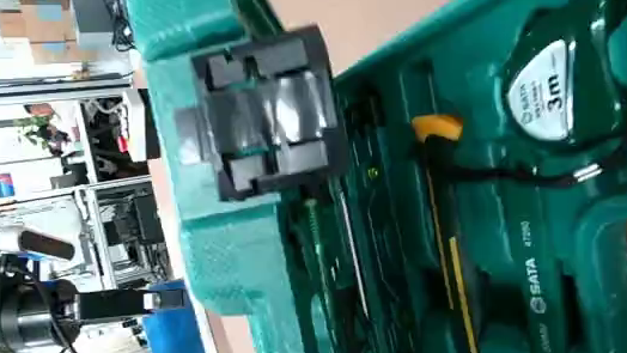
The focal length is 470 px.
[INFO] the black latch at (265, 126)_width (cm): 4
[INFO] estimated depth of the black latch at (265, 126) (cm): 12
